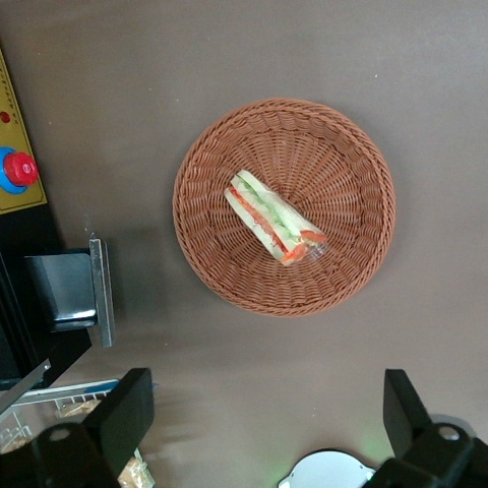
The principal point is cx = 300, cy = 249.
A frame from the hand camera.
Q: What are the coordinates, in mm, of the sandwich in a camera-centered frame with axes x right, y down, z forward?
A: -32, -36, 477
